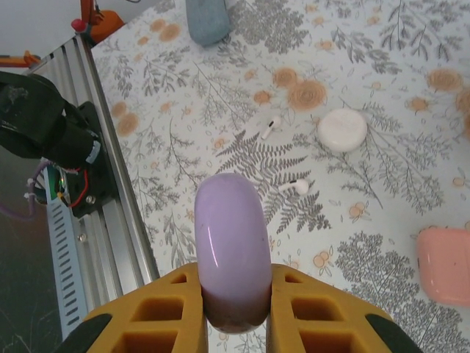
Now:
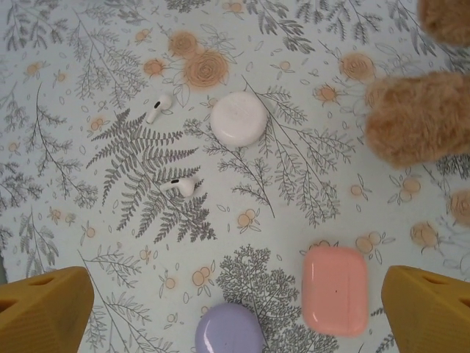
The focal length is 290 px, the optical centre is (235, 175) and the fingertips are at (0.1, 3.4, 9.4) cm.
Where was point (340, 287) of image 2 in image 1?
[458, 261]
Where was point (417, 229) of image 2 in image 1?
out of view
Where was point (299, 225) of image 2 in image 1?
[407, 213]
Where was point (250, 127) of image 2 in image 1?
[355, 134]
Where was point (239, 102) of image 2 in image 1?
[342, 116]
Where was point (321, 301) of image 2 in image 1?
[441, 273]
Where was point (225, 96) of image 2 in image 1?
[327, 113]
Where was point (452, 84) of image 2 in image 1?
out of view
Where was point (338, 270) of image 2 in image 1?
[454, 246]
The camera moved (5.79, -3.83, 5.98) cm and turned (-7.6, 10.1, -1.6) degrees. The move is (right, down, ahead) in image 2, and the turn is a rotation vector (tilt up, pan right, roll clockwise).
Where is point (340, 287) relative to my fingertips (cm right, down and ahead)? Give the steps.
Match in image 1: (458, 261)
Lens distortion: small
Without the rotation = (458, 261) rotated by (7.6, -10.1, 1.6) degrees = (379, 218)
Parallax in y = 218 - 287 = -69 px
Pixels from centre = 218 - 175 = 43 px
Depth = (focal length · move down - pixels from centre · move ahead) / parallax = (290 · (-3.83) - 43 · 5.98) / (-69) = (-1110.7 - 257.14) / (-69) = -1367.84 / (-69) = 19.8 cm
Right of the camera = (x - centre x) · depth / focal length = (340 - 235) · 19.8 / 290 = 7.2 cm
Down from the camera = (y - centre y) · depth / focal length = (287 - 175) · 19.8 / 290 = 7.6 cm
From the fingertips = (right, down, depth) - fingertips = (7.2, 7.6, 19.8) - (0.1, 3.4, 9.4) = (7.1, 4.2, 10.4) cm
Would the fingertips close on that exact spot? no
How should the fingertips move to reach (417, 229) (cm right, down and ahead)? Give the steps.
Match in image 1: out of view, so can't triangulate
Depth by eye ≈ 21.9 cm
Right of the camera ≈ 13.9 cm
Down from the camera ≈ 4.1 cm
From the fingertips = (right, down, depth) - fingertips = (13.9, 4.1, 21.9) - (0.1, 3.4, 9.4) = (13.8, 0.7, 12.5) cm
Would the fingertips close on that exact spot? no
